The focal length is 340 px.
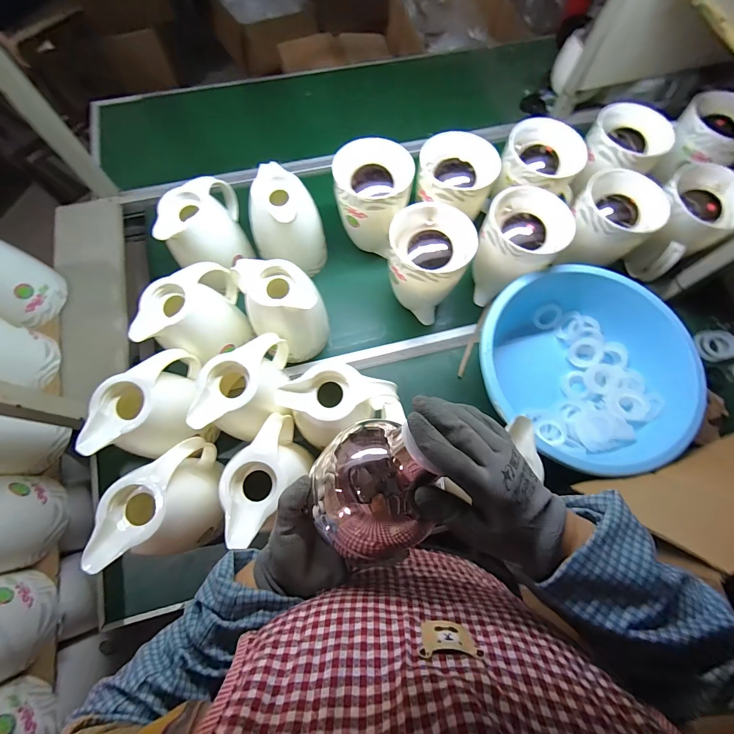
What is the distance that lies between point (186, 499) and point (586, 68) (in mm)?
1261

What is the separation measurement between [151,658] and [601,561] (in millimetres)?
392

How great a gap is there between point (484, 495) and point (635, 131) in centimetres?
89.3

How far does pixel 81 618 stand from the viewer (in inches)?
23.86

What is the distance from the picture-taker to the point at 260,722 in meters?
0.202

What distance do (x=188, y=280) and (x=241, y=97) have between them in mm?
836

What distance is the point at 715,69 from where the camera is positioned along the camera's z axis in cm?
93.6

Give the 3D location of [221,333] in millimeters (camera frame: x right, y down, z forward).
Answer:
(-262, -61, 618)

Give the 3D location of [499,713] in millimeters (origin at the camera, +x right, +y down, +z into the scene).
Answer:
(78, 204, 201)

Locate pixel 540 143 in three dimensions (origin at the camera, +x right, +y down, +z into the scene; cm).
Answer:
(36.1, -46.7, 71.4)

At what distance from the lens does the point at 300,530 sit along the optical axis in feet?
1.109

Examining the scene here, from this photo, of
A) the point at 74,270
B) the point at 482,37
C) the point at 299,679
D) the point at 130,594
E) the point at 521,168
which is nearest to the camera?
the point at 299,679

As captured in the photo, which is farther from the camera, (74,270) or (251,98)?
(251,98)

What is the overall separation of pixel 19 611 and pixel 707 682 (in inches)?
31.55

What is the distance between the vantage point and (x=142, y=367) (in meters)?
0.514

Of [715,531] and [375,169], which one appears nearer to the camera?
[715,531]

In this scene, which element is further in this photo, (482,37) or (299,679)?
(482,37)

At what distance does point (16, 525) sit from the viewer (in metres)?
0.526

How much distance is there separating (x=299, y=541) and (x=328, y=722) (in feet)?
0.477

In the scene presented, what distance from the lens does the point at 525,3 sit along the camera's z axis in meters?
1.235

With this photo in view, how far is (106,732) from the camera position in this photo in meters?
0.266

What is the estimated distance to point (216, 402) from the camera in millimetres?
501

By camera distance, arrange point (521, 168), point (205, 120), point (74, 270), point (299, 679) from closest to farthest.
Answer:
1. point (299, 679)
2. point (521, 168)
3. point (74, 270)
4. point (205, 120)
